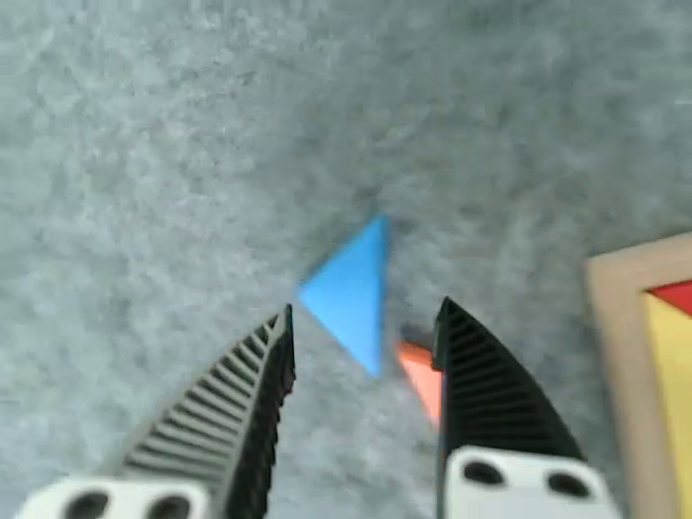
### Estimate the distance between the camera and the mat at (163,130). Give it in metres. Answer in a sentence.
The mat at (163,130) has a depth from the camera of 0.140 m.

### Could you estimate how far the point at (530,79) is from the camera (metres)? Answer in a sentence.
The distance from the camera to the point at (530,79) is 0.131 m.

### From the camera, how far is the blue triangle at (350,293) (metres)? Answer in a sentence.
Along the camera's viewing axis, the blue triangle at (350,293) is 0.139 m out.

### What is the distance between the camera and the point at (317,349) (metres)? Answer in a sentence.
From where the picture was taken, the point at (317,349) is about 0.153 m away.

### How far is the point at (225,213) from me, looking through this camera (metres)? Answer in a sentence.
The distance between the lens and the point at (225,213) is 0.145 m.

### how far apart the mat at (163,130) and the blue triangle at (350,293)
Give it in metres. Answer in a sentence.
The 3D distance between the mat at (163,130) and the blue triangle at (350,293) comes to 0.071 m.

